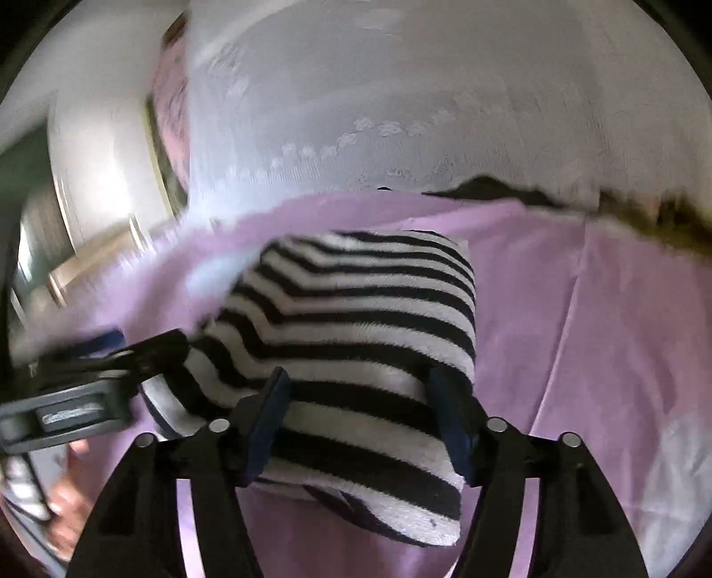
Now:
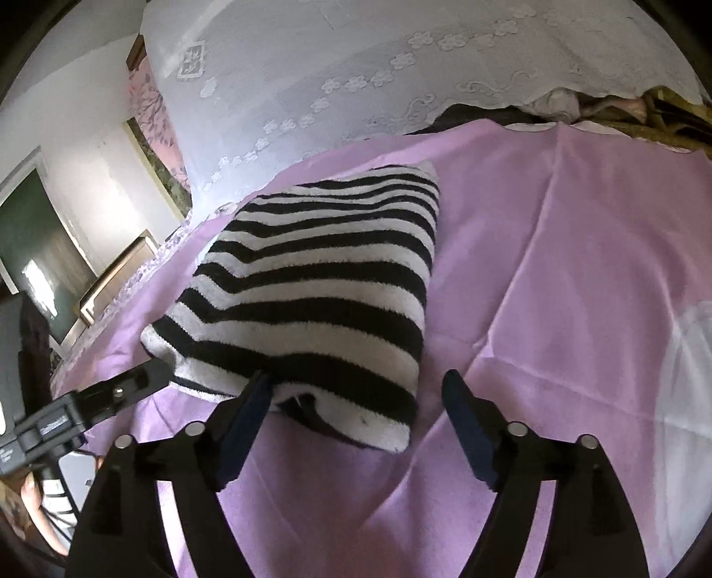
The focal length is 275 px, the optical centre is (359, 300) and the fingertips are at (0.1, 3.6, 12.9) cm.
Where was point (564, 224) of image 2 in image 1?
[586, 331]
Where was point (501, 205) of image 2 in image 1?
[531, 300]
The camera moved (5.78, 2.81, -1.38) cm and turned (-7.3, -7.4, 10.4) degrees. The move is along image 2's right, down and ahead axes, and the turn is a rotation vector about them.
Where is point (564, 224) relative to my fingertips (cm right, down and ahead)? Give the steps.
Match in image 1: (586, 331)
Lens distortion: too large to triangulate
Depth: about 15.2 cm
Right of the camera: about 14.9 cm
Down from the camera: about -5.6 cm
Offset = (right, down, depth) - fingertips = (14.9, -5.6, 15.2) - (0.1, 3.6, 12.9) = (14.8, -9.2, 2.3) cm
If I closed now, would that point be between the fingertips? no
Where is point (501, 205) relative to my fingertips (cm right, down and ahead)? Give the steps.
Match in image 1: (531, 300)
Lens distortion: too large to triangulate
Depth: about 20.2 cm
Right of the camera: about 12.1 cm
Down from the camera: about -8.2 cm
Offset = (right, down, depth) - fingertips = (12.1, -8.2, 20.2) - (0.1, 3.6, 12.9) = (12.0, -11.8, 7.3) cm
If I closed now, would that point be between the fingertips? no
